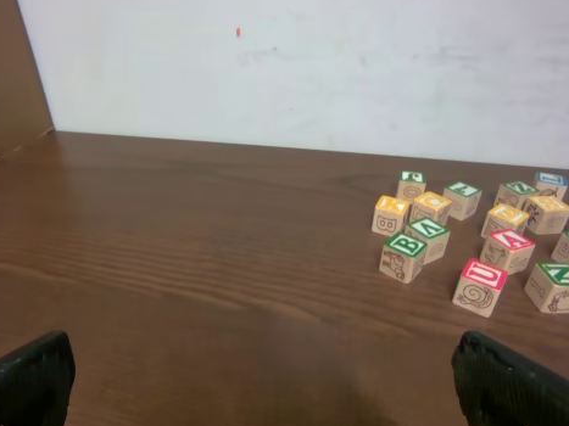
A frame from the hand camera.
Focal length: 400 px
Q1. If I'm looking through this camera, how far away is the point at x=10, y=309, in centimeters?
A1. Looks like 32.0 centimeters.

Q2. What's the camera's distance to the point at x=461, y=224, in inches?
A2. I'd estimate 17.7 inches.

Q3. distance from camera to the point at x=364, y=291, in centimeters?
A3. About 35.3 centimeters from the camera.

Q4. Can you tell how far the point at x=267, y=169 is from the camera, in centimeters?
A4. Depth: 55.9 centimeters.

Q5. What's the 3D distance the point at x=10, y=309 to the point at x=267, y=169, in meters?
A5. 0.348 meters or so.

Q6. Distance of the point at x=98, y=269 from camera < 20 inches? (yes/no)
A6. yes

